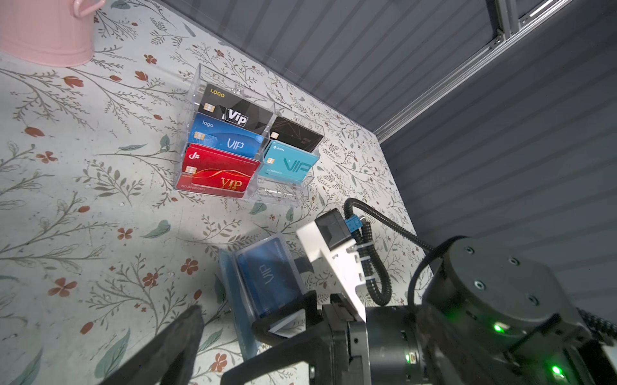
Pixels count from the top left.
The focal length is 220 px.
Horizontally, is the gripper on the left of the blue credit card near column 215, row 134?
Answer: no
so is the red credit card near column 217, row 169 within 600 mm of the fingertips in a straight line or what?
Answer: yes
